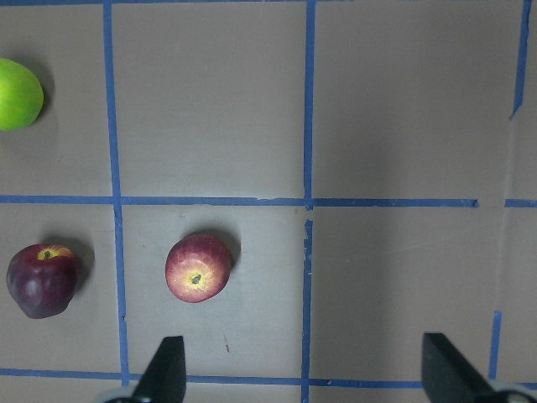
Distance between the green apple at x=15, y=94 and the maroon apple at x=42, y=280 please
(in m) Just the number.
0.20

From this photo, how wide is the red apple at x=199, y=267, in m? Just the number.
0.07

